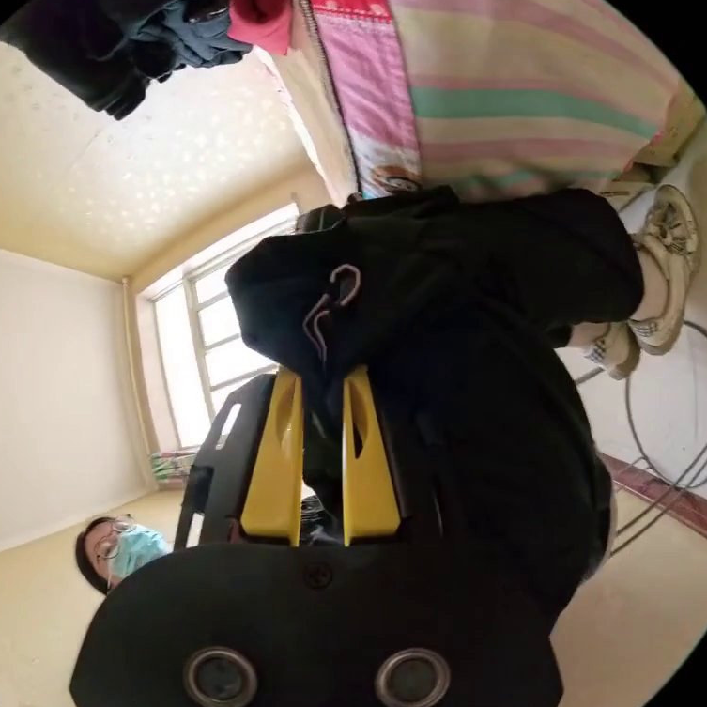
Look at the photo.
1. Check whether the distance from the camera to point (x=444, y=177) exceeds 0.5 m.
no
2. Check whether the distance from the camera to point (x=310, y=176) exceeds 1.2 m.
yes
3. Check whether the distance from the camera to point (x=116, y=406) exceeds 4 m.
no
